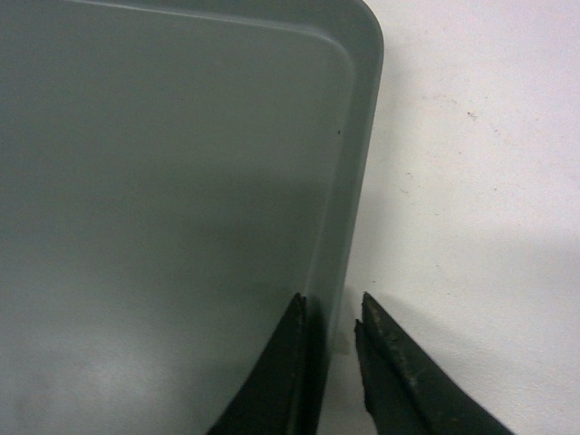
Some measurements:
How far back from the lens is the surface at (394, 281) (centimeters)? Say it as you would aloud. Eleven centimetres
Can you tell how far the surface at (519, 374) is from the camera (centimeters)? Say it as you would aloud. Ten centimetres
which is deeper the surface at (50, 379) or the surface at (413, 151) The surface at (413, 151)
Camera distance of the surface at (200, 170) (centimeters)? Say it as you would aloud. Twelve centimetres
